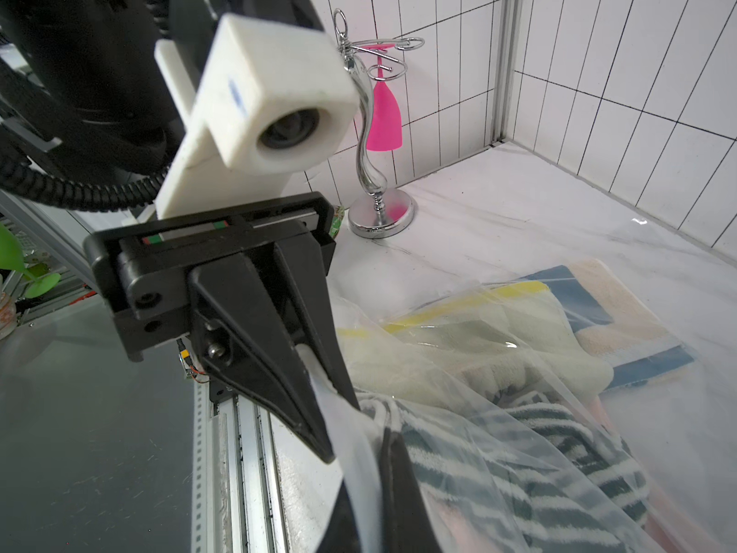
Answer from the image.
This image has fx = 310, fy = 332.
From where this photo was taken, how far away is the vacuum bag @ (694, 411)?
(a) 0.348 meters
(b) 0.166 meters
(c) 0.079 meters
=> a
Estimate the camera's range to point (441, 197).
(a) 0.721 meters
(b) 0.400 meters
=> a
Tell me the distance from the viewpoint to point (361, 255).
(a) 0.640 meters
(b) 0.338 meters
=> a
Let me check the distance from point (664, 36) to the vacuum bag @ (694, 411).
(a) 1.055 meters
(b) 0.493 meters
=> b
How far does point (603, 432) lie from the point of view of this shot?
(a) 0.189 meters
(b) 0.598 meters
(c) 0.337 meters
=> c
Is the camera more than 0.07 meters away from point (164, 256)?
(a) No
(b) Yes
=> b
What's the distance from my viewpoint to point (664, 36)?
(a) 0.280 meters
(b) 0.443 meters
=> b
